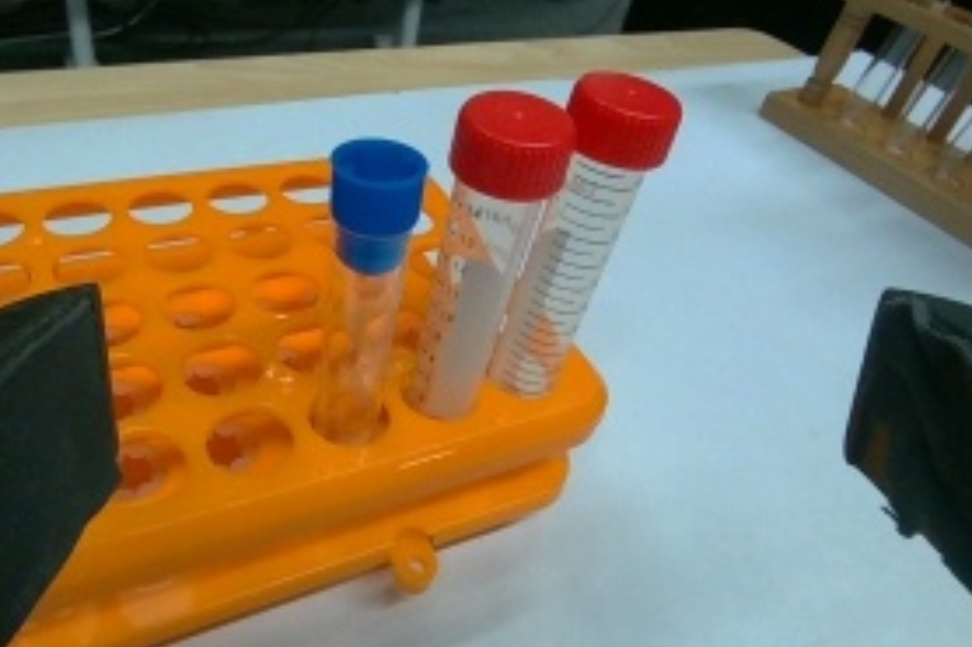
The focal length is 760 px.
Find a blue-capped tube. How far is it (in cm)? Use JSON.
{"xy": [379, 169], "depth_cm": 12.7}
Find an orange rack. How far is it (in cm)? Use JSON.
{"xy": [256, 512], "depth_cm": 15.0}
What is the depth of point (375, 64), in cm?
48.1
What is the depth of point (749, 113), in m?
0.454
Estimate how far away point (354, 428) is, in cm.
16.3
